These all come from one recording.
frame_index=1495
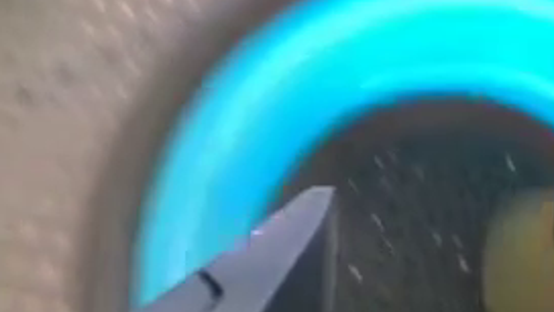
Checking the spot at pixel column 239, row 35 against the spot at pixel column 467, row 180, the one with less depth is the spot at pixel column 239, row 35.
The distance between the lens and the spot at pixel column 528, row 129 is 9.2 inches.
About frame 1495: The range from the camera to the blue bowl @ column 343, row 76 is 8.3 inches.
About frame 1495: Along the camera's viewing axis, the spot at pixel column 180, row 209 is 7.0 inches out.
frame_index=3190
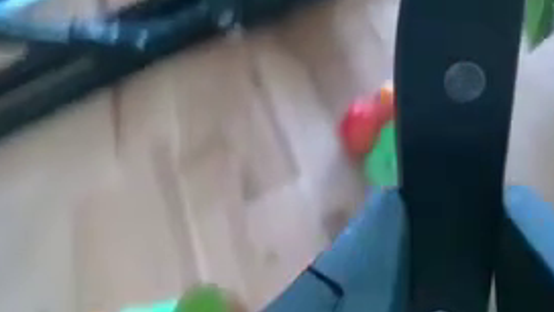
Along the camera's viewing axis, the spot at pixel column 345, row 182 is 18.0 inches out.
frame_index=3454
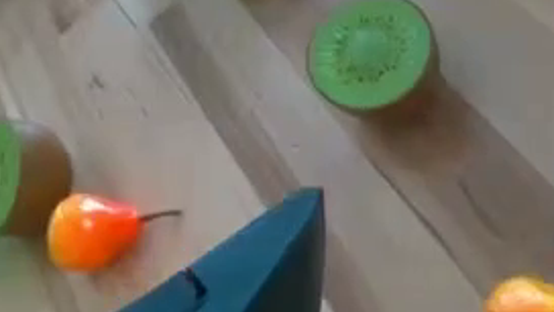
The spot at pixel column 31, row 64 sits 15.0 inches from the camera.
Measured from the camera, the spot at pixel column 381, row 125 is 10.2 inches away.
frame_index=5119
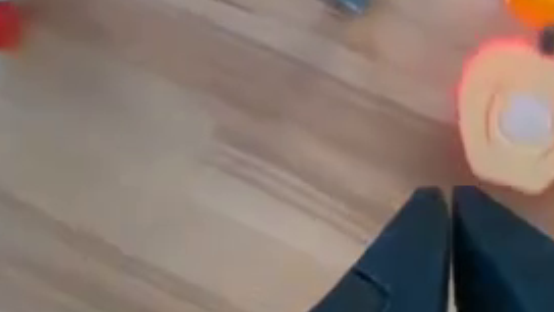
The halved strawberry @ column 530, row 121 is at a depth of 9.4 inches.
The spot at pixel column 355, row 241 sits 11.4 inches from the camera.
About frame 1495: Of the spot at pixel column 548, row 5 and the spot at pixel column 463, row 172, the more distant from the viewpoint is the spot at pixel column 463, row 172.
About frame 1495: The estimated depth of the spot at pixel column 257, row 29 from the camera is 7.3 inches.
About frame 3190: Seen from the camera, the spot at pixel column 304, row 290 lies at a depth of 2.8 inches.
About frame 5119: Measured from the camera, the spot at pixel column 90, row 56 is 12.8 inches away.
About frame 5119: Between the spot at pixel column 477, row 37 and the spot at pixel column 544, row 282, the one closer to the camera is the spot at pixel column 544, row 282.
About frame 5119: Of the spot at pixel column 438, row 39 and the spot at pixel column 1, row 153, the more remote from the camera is the spot at pixel column 1, row 153.
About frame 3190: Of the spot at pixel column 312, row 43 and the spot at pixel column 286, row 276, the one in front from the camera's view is the spot at pixel column 286, row 276.
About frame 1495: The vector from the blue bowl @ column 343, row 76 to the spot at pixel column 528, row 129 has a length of 3.0 inches.
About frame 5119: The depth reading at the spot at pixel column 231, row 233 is 12.1 inches.
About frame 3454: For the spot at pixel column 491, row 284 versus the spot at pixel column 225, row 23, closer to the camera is the spot at pixel column 491, row 284.
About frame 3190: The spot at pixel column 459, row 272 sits 3.8 inches from the camera.
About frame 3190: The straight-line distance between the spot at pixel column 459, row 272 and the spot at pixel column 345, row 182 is 14.2 inches.
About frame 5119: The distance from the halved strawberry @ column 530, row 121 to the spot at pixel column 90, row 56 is 8.1 inches.
